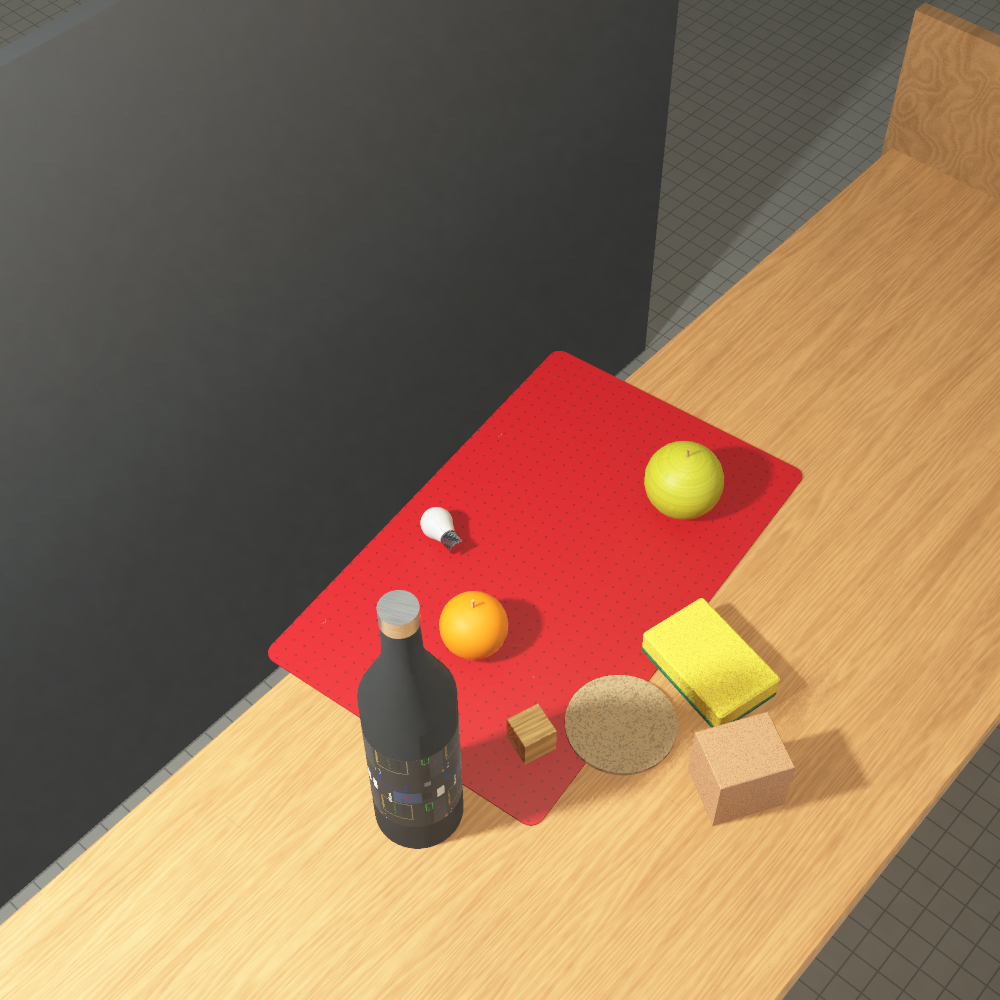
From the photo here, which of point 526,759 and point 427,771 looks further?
point 526,759

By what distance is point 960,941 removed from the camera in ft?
6.002

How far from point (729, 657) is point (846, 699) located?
11.3 cm

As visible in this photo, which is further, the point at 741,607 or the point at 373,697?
the point at 741,607

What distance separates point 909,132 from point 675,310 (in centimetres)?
75.0

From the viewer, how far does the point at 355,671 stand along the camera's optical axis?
1.369 metres

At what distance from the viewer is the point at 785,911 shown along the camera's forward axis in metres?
1.225

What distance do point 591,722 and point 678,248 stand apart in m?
1.448

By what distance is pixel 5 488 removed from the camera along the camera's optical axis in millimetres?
1470

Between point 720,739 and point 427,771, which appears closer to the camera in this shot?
point 427,771

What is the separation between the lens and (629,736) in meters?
1.320

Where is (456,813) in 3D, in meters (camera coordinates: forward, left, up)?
(1.253, 0.036, -0.261)

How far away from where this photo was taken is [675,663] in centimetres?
133.9

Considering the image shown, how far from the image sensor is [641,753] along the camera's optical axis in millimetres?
1310

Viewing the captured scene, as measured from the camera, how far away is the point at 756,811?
1277mm

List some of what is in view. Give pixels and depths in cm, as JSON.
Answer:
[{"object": "block", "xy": [531, 733], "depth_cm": 129.1}, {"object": "bulb", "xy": [441, 528], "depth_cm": 143.9}]

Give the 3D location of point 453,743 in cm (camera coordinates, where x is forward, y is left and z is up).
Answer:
(116.5, 3.6, -18.9)

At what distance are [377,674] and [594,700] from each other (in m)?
0.300
